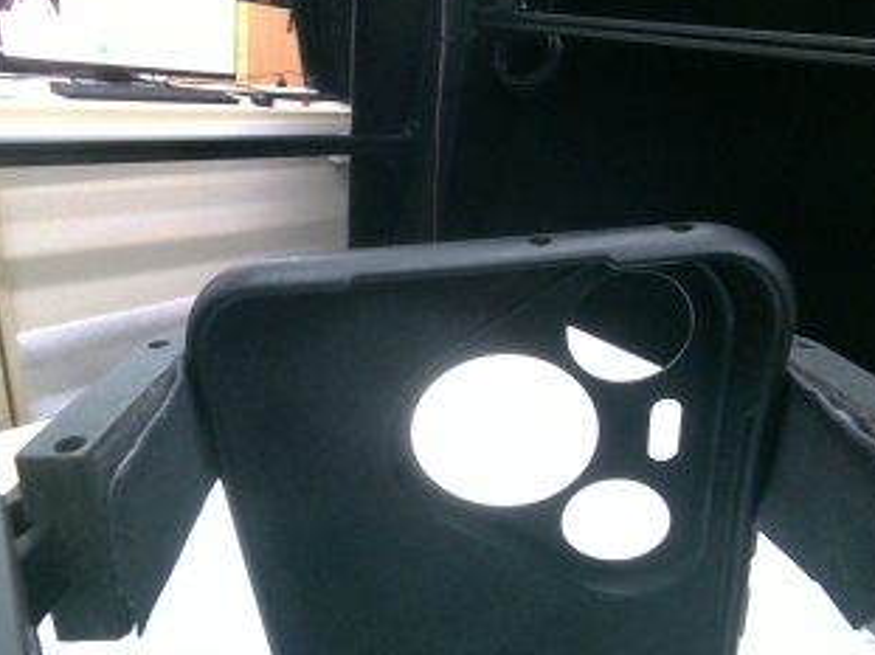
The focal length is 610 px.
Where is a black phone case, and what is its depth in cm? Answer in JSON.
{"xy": [400, 569], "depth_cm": 9.2}
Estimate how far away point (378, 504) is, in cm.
8.9
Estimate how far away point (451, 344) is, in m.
0.083
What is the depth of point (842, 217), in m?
1.112
